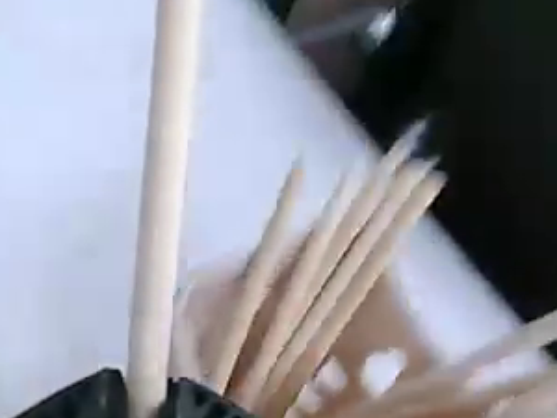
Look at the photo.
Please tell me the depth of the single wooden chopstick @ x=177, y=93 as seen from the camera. approx. 0.119 m
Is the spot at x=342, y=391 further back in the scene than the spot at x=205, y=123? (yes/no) no
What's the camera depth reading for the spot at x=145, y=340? approx. 0.128 m
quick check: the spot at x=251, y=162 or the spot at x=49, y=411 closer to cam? the spot at x=49, y=411
